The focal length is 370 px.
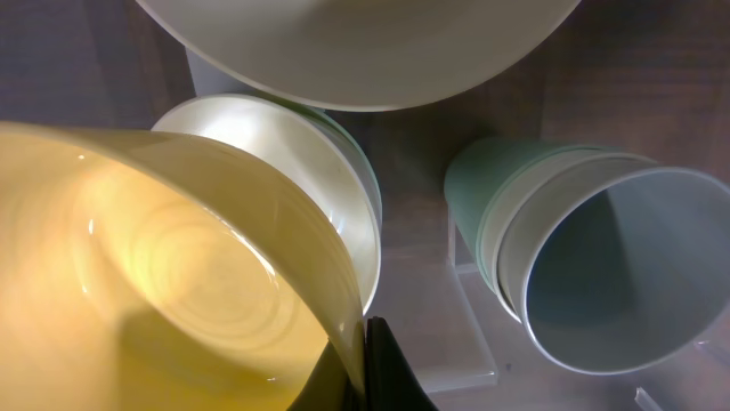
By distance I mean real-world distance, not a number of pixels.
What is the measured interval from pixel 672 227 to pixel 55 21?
0.305 metres

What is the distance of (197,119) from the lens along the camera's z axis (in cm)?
15.2

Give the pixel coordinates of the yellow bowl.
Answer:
[149, 274]

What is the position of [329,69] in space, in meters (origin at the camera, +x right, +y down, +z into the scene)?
(-0.016, -0.059, 0.157)

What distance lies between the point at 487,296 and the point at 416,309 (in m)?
0.054

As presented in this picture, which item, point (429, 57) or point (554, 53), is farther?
point (554, 53)

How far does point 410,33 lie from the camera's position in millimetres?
179

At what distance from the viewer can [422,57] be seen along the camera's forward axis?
166mm

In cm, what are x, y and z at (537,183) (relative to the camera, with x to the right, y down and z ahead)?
(6.3, -0.9, 13.5)

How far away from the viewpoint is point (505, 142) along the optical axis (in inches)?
8.04

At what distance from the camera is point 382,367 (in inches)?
2.63

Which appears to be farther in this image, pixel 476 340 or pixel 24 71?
pixel 476 340

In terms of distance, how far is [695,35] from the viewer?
22.9 centimetres

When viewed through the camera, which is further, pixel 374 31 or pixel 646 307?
pixel 374 31

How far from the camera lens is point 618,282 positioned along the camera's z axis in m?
0.163

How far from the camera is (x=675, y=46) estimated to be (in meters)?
0.230

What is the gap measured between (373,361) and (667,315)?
5.44 inches

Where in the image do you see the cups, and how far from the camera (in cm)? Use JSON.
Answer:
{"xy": [593, 263], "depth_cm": 17.4}

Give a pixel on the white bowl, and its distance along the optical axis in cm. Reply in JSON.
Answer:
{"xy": [308, 171], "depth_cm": 15.7}

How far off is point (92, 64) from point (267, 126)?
125 mm
